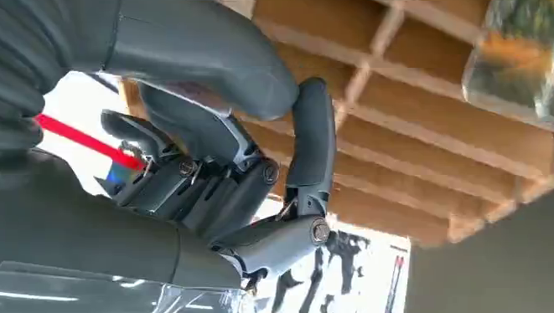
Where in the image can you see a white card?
[76, 139]

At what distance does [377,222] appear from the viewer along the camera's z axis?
0.775 ft

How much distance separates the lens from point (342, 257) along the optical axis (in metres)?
4.353

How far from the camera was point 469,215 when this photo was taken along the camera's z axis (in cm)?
20.9

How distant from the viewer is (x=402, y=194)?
21.3 cm
